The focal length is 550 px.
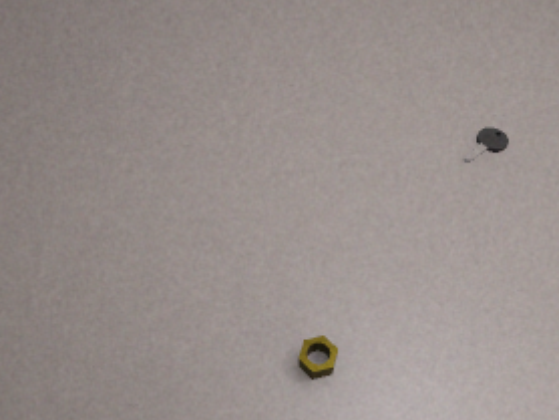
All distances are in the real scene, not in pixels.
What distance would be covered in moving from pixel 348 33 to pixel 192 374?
1.130 ft

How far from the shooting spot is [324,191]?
1.239ft

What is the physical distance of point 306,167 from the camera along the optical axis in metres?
0.393

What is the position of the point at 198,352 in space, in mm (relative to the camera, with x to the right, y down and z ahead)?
(-44, 78, 301)

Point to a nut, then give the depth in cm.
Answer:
[318,346], 29.6 cm

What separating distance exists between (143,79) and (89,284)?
19.2 cm

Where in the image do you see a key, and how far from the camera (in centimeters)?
[487, 143], 40.5 centimeters

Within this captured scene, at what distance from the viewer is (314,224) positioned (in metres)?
0.359

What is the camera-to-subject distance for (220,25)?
0.508 metres

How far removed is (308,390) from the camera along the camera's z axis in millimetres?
285

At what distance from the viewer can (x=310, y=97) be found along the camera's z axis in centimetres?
44.4

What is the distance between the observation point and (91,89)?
447mm

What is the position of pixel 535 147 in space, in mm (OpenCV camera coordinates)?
(199, -49, 407)

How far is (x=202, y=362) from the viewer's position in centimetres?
29.7
